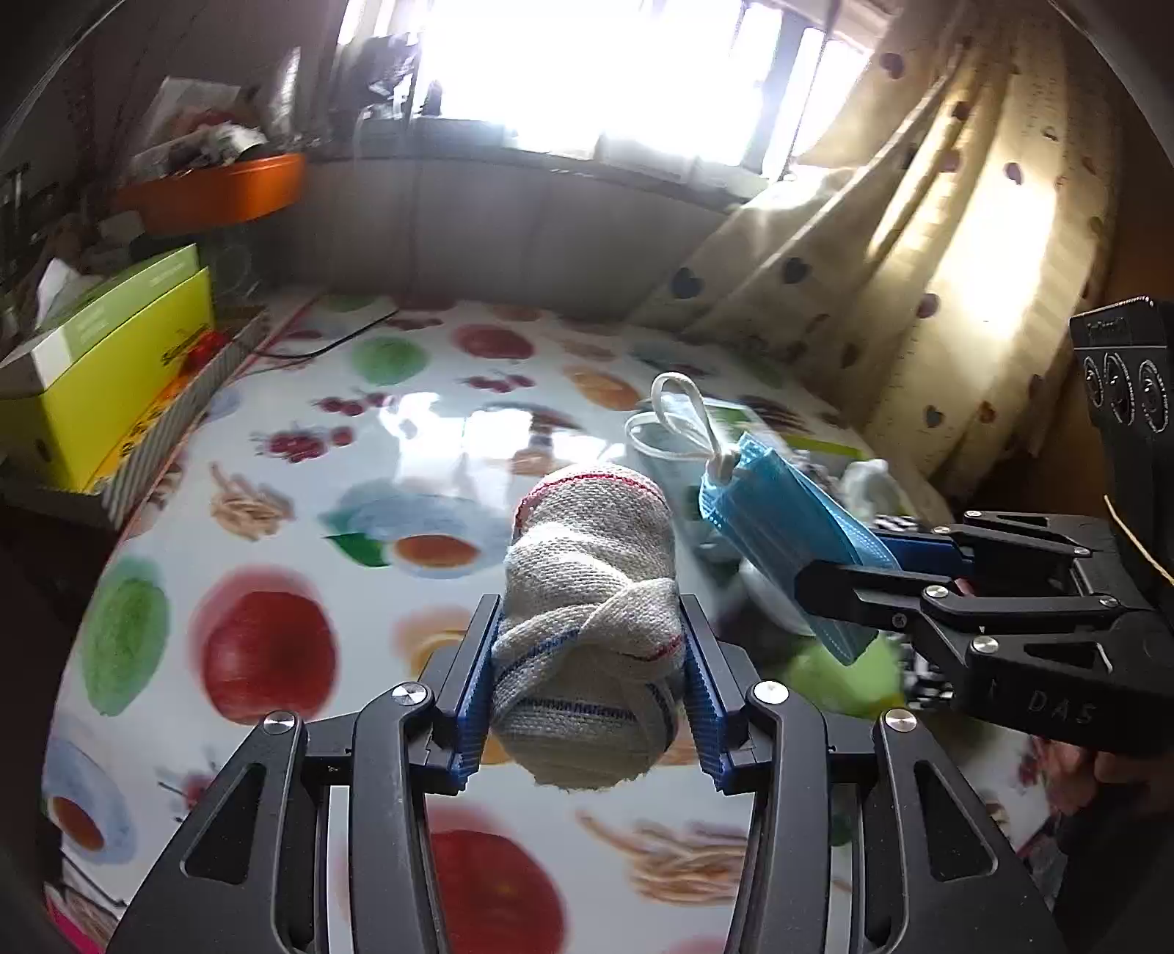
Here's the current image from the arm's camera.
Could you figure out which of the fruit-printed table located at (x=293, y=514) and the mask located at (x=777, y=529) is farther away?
It would be the fruit-printed table.
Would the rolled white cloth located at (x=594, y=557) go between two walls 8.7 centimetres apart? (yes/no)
yes
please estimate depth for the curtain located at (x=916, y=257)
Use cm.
Its depth is about 52 centimetres.
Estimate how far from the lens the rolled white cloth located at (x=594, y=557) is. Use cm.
Approximately 10 centimetres.
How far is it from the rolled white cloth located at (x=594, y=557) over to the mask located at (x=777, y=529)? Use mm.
Straight line: 68 millimetres.
